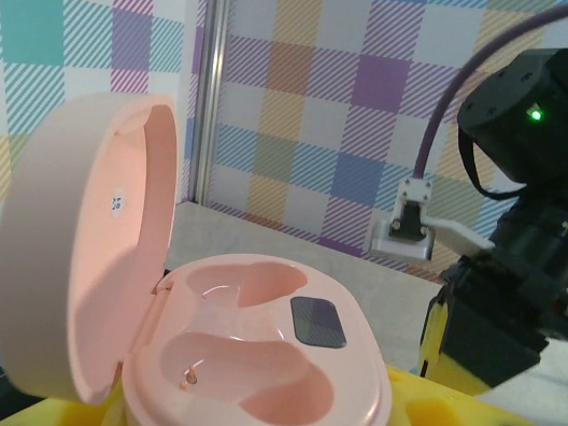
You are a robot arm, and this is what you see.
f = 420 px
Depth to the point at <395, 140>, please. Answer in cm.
Roughly 77.4 centimeters.
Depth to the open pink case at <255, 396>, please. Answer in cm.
Roughly 6.0 centimeters.
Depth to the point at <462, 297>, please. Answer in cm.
Roughly 27.4 centimeters.
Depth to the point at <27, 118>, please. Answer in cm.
Roughly 53.6 centimeters.
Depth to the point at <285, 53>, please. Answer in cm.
Roughly 81.5 centimeters.
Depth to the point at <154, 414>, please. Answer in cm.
Roughly 5.3 centimeters.
